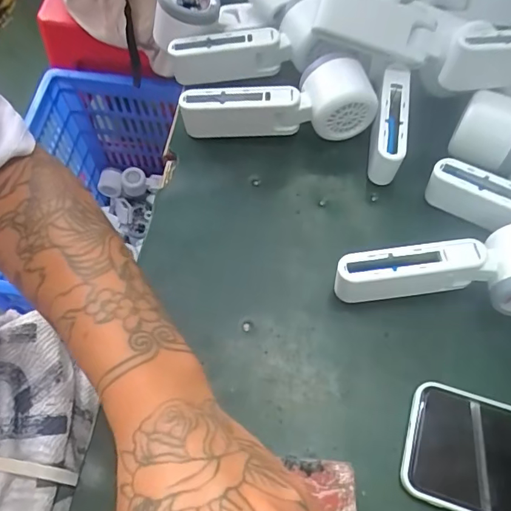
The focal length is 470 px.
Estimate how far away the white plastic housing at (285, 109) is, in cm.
40.6
